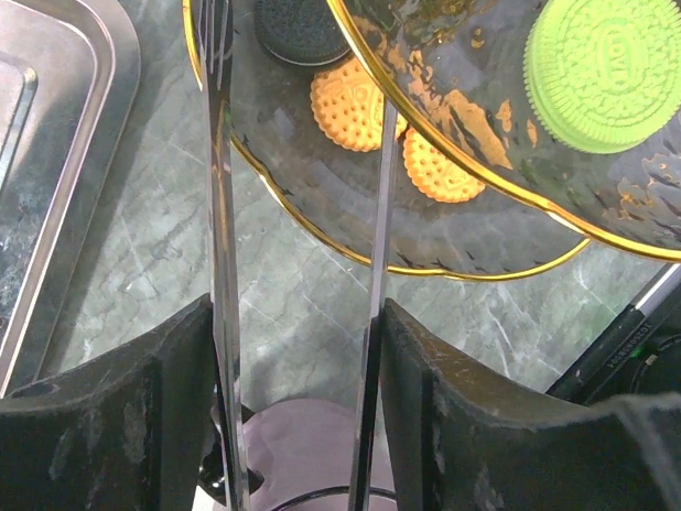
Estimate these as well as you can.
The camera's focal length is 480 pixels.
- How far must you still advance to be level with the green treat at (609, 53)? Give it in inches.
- about 1.3 in
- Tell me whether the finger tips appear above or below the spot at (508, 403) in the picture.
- above
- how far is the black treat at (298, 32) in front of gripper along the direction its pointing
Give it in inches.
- about 4.7 in
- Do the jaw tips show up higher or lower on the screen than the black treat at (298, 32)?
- lower
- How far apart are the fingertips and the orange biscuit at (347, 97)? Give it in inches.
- about 4.3 in
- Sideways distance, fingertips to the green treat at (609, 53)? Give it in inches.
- 3.1 in to the right
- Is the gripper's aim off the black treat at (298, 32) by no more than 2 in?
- yes
